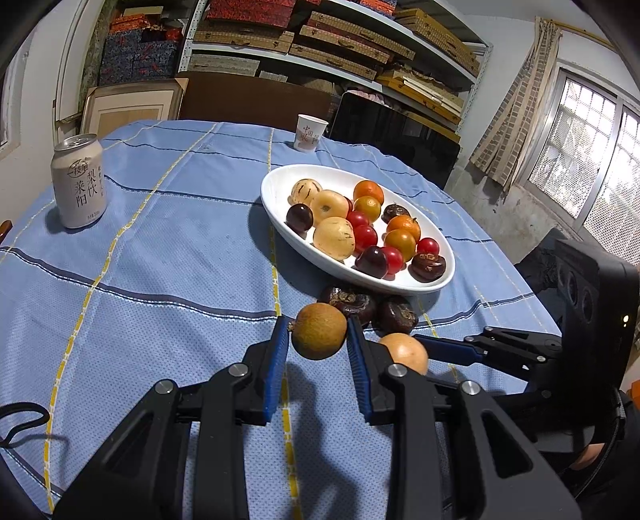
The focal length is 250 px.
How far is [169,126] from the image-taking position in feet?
1.53

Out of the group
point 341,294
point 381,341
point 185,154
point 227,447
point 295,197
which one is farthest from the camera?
point 185,154

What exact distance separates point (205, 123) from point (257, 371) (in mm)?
686

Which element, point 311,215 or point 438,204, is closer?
point 311,215

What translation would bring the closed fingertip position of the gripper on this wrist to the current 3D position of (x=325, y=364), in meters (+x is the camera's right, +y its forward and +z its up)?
(0.007, 0.035, -0.037)

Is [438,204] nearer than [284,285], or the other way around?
[284,285]

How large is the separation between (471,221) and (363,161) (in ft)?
1.06

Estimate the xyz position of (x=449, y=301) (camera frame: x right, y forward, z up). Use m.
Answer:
(0.164, 0.268, -0.046)

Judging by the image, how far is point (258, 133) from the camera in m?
0.56

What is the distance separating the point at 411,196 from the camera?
1.755ft

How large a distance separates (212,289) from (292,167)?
218 millimetres

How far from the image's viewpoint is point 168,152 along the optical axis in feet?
1.15

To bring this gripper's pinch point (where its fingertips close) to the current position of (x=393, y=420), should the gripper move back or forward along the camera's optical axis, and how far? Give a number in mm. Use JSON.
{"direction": "back", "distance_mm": 66}

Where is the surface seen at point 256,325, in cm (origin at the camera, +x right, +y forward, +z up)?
(-4.4, 17.2, -4.5)

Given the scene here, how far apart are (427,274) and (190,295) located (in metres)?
0.24

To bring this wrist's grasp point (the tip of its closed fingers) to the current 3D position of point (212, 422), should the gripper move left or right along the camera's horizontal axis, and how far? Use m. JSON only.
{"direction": "left", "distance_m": 0.028}

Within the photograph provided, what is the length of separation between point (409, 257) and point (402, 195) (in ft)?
1.01

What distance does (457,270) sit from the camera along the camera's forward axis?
12.86 inches

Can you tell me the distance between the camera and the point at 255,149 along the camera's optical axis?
0.46 m

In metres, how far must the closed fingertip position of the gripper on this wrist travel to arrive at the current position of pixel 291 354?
0.05

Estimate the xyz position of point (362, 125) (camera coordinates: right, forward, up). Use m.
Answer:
(0.270, 1.262, 0.810)

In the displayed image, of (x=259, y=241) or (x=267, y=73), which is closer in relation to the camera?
(x=259, y=241)

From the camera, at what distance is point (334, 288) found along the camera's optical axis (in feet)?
0.66

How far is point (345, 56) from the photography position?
3.428 ft

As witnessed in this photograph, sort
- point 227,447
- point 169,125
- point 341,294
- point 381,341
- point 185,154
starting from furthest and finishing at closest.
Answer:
point 169,125, point 185,154, point 341,294, point 381,341, point 227,447

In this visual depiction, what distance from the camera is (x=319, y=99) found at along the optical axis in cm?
117.7

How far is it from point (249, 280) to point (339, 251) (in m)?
0.08
